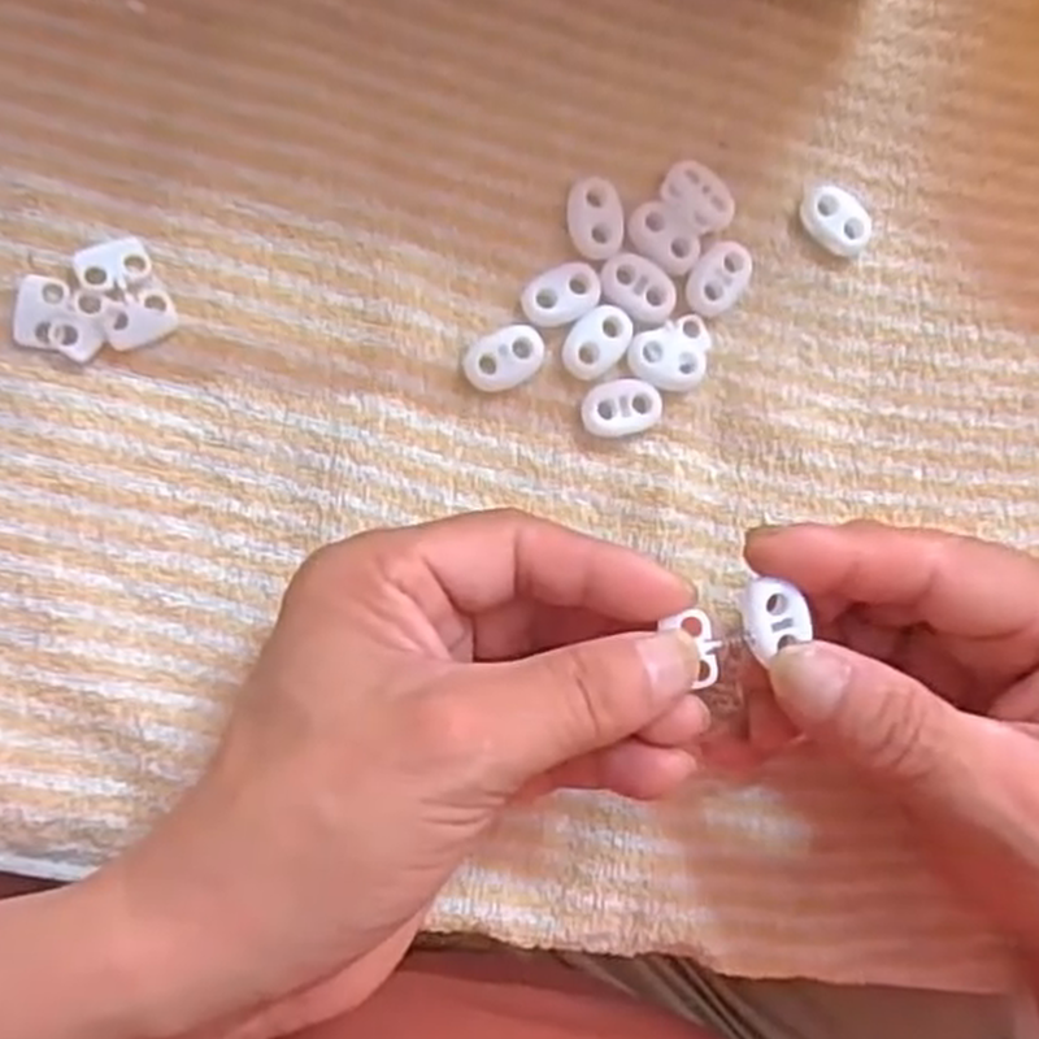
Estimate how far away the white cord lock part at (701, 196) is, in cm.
29.3
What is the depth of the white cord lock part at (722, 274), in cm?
29.3
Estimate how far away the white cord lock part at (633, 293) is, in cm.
28.7
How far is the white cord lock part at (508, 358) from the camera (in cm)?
28.4
